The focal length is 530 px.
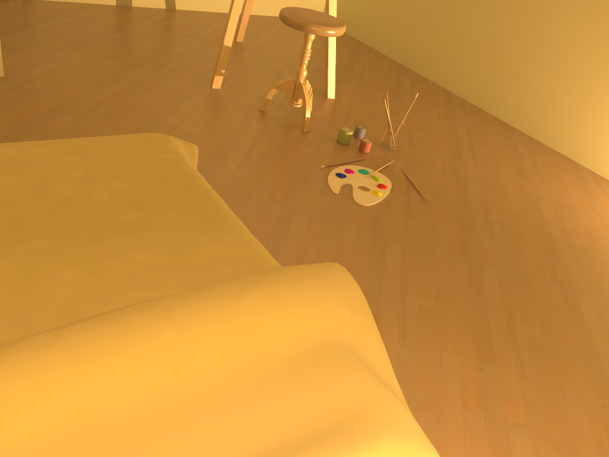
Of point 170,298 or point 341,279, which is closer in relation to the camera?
point 170,298

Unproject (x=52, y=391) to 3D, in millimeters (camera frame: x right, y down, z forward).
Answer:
(-357, 231, 745)

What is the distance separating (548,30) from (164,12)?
2.81m

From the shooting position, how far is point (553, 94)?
3.44 metres

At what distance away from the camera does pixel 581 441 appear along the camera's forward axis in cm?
149

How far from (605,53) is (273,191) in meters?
2.30

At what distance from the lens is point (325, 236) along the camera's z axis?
2062 millimetres

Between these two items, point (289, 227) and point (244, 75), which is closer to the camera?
point (289, 227)

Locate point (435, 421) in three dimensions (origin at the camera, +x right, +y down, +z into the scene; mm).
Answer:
(356, 526, 1438)

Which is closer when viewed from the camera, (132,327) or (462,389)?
(132,327)

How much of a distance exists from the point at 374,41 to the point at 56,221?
4055 mm

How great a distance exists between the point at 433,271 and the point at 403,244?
0.18 metres

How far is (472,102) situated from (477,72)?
21 cm

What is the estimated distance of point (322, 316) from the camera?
3.35 ft

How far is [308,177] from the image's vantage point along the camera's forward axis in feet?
7.98

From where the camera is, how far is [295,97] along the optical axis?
2899 mm

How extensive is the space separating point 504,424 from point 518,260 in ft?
3.04

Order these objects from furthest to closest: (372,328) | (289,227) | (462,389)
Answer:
1. (289,227)
2. (462,389)
3. (372,328)

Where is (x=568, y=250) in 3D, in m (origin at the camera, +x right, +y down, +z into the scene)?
(1.20, 0.10, 2.40)

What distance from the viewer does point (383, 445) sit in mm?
807

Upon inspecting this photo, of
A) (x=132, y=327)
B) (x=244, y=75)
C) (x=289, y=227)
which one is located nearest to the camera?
(x=132, y=327)

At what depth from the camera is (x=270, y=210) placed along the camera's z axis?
2.13 m

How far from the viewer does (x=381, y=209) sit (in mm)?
2337
